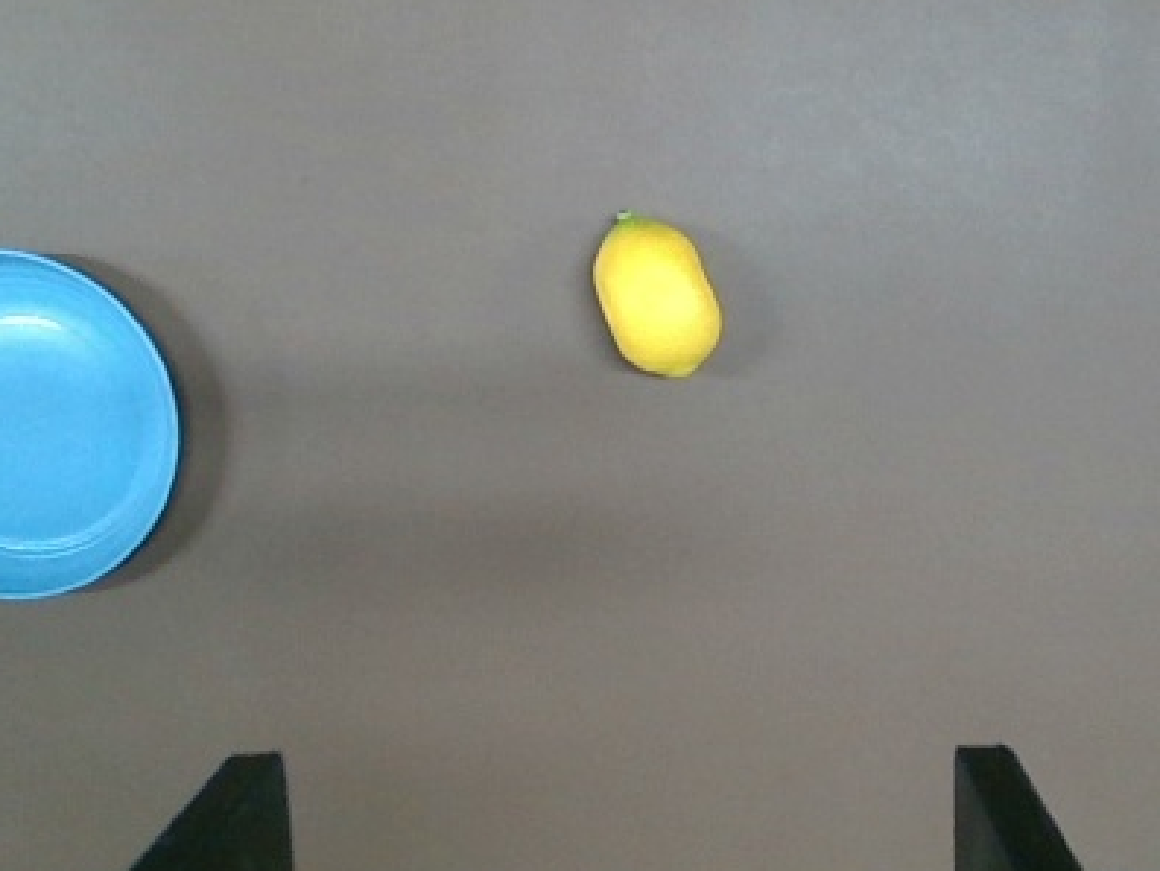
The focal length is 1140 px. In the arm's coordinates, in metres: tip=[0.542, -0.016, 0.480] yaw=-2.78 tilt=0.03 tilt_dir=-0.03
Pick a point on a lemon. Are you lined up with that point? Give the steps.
Lemon: pixel (655, 296)
Spot straight below the gripper: (694, 369)
Error right in the picture ≈ -0.018 m
Error up in the picture ≈ 0.044 m
Picture right, in the arm's axes = (cos(yaw), sin(yaw)) = (cos(-2.78), sin(-2.78)) = (-0.935, -0.354)
Picture up, in the arm's axes = (-sin(yaw), cos(yaw)) = (0.354, -0.935)
Move = error right × picture right + error up × picture up = -0.018 × (-0.935, -0.354) + 0.044 × (0.354, -0.935) = (0.032, -0.035) m
Target = tip + move = (0.542, -0.016) + (0.032, -0.035) = (0.574, -0.051) m
Length of the move = √(0.032² + (-0.035)²) = 0.047 m
Lined up (within 0.02 m)? 0.047 ≥ 0.02, so no
